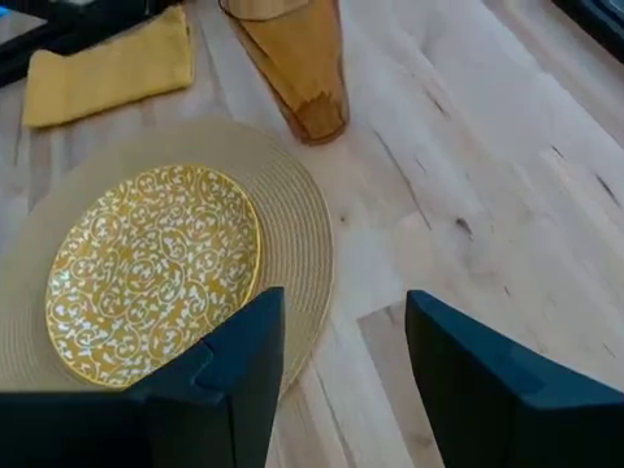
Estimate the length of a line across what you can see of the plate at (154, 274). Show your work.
True size ≈ 22.6 cm
Opposite edges: (52, 341), (246, 195)
Apparent size = √((246 − 52)² + (341 − 195)²) = 243 px
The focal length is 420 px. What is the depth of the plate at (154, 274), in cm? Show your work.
Depth = focal length × true size ÷ apparent size = 420 × 22.6 ÷ 243 = 39.1 cm
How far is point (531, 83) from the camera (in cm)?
40.3
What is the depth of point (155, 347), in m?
0.37
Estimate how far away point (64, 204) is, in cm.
48.4
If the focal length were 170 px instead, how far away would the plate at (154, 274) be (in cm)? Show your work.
Depth = focal length × true size ÷ apparent size = 170 × 22.6 ÷ 243 = 15.8 cm
